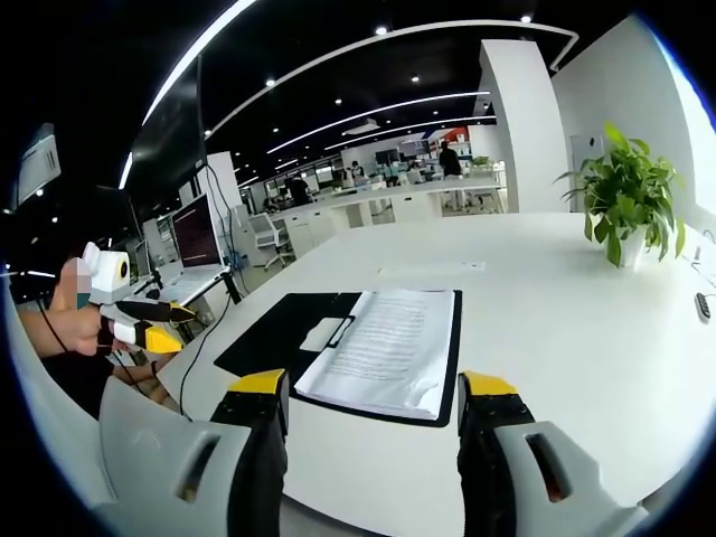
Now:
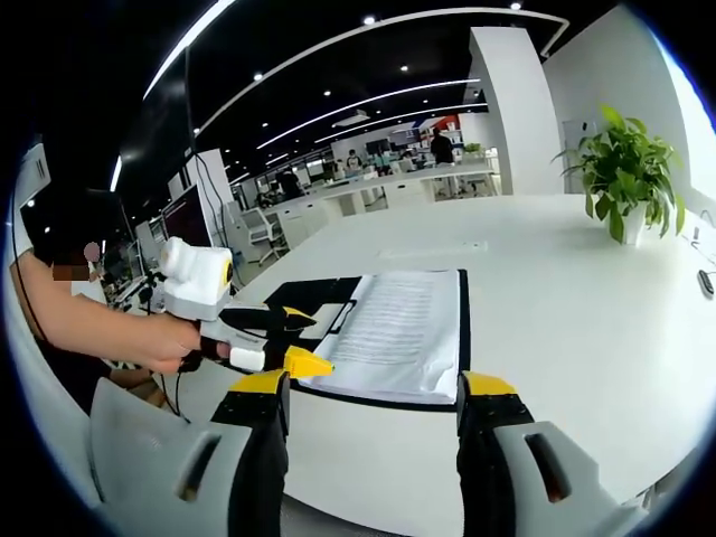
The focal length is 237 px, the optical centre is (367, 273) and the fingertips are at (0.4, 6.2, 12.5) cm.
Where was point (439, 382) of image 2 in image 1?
[422, 399]
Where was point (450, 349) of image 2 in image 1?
[437, 368]
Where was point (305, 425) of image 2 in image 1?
[304, 432]
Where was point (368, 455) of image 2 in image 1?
[358, 461]
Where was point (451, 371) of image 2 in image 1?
[436, 390]
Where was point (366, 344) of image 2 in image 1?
[360, 359]
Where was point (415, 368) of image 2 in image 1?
[403, 385]
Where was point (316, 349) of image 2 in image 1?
[314, 361]
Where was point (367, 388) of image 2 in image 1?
[360, 401]
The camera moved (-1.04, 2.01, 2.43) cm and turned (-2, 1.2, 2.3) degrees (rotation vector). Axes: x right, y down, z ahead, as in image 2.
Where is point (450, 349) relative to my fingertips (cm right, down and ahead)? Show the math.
Match in image 1: (437, 368)
Lens distortion: too large to triangulate
Estimated depth ~ 28.1 cm
Right of the camera ~ 10.6 cm
Down from the camera ~ 9.8 cm
From the fingertips = (right, down, depth) - fingertips = (10.6, 9.8, 28.1) - (0.4, 6.2, 12.5) = (10.2, 3.6, 15.6) cm
Between the fingers? no
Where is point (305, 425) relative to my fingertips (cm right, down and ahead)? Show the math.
Match in image 1: (304, 432)
Lens distortion: too large to triangulate
Estimated depth ~ 24.0 cm
Right of the camera ~ -7.6 cm
Down from the camera ~ 18.7 cm
From the fingertips = (right, down, depth) - fingertips = (-7.6, 18.7, 24.0) - (0.4, 6.2, 12.5) = (-8.0, 12.5, 11.5) cm
Between the fingers? no
